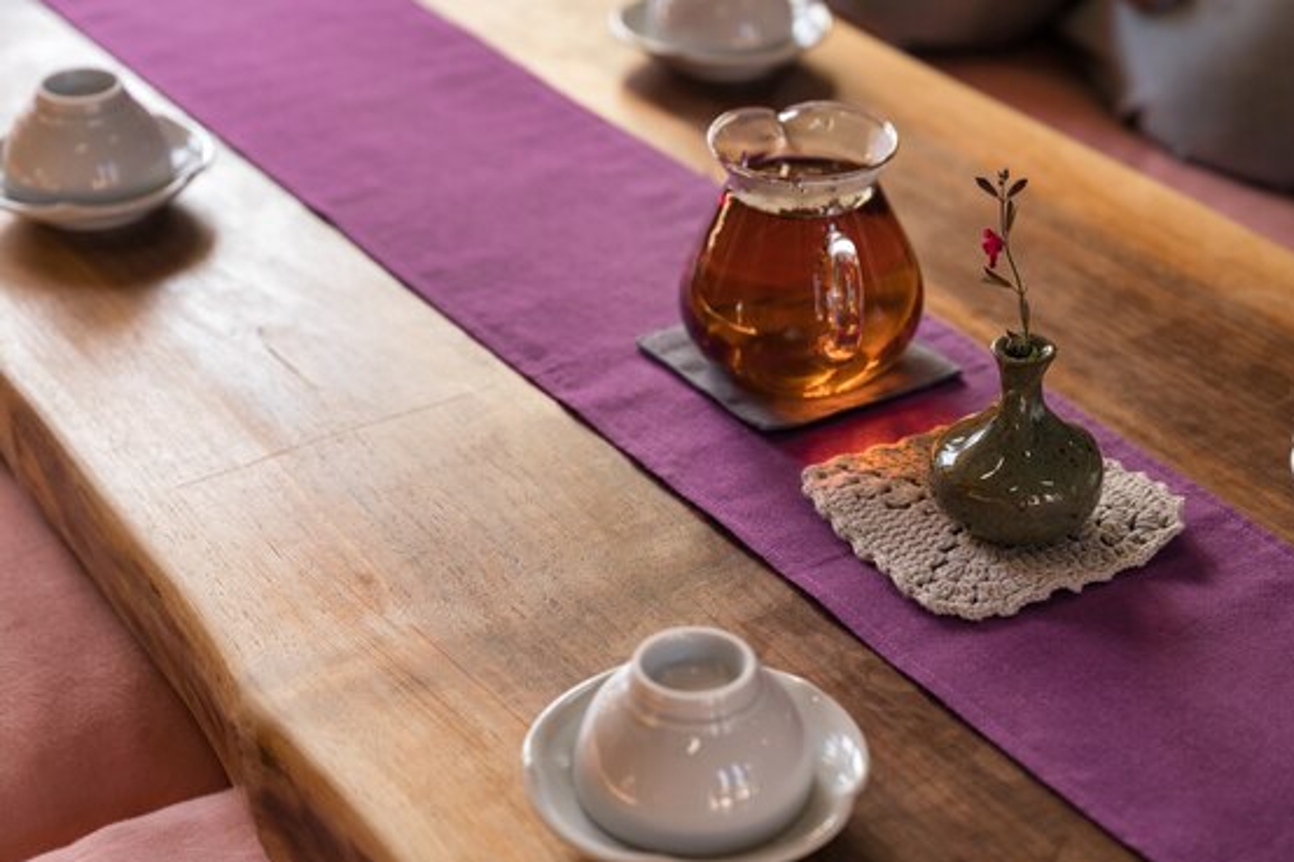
**Question:** In this picture, how far from the camera is the black square coaster, in feet?
**Answer:** 4.2 feet from the camera.

**Question:** How much farther than the tea cup set located at column 694, row 762 is the crocheted doily located at column 965, row 561 from the camera, in feet?
**Answer:** by 0.5 feet

**Question:** How far does the tea cup set located at column 694, row 762 sit from the glass teapot located at column 802, row 253, in feet?
**Answer:** Roughly 0.9 feet.

**Question:** What depth would a depth sensor at the camera report for the glass teapot, in feet?
**Answer:** 4.0 feet from the camera.

**Question:** Give me the range from the camera to the surface at column 489, row 295. [feet]
**Answer:** It's about 4.5 feet away.

